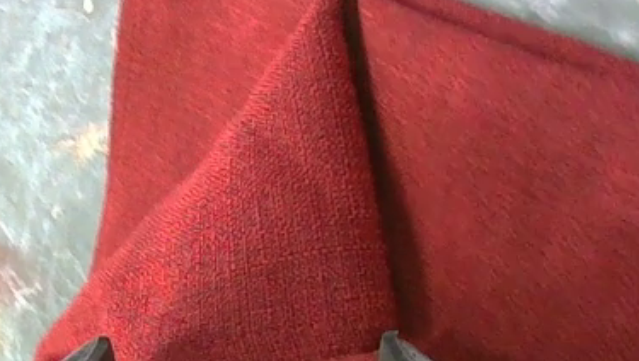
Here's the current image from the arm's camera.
Prompt: What's the distance to the spot at column 595, row 31 from the camera position?
Response: About 14.1 centimetres.

Prompt: For this image, determine the depth of the spot at column 615, row 46.
Response: About 13.8 centimetres.

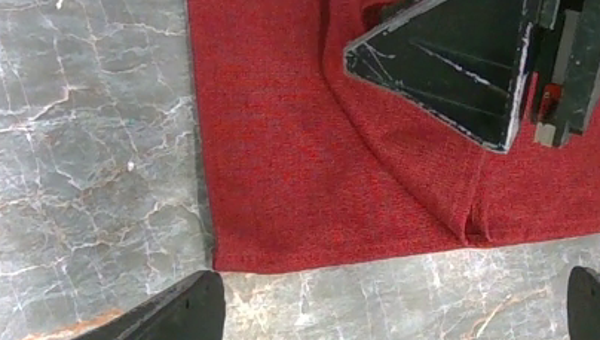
Prompt: What's the distance to the spot at column 165, row 30 from the camera position?
Response: About 29.8 centimetres.

Prompt: For this image, determine the depth of the spot at column 248, row 9.
Response: About 31.0 centimetres.

